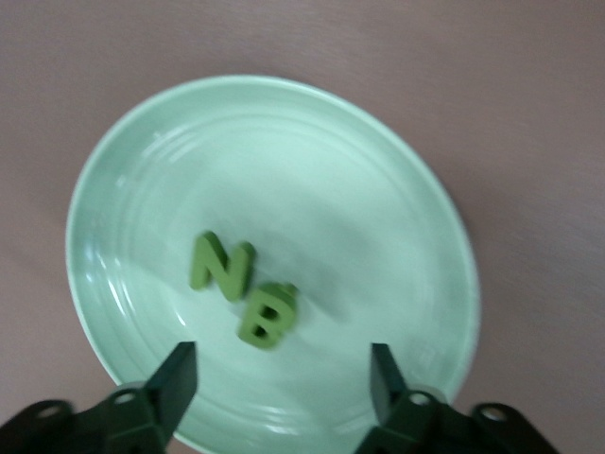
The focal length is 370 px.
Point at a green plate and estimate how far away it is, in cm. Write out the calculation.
Location: (269, 163)
Opposite edges: (67, 264), (474, 264)
Apparent span = 474 - 67 = 407 px
Physical span ≈ 19.5 cm
Distance from the camera = focal length × physical span / apparent span = 370 × 19.5 / 407 = 17.7 cm
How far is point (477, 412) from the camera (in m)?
0.102
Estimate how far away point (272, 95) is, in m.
0.150
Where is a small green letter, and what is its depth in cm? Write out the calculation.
Location: (269, 316)
Opposite edges: (260, 347), (279, 284)
Apparent span = √((279 - 260)² + (347 - 284)²) = 66 px
Physical span ≈ 3.3 cm
Distance from the camera = focal length × physical span / apparent span = 370 × 3.3 / 66 = 18.5 cm
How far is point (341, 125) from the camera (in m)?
0.152
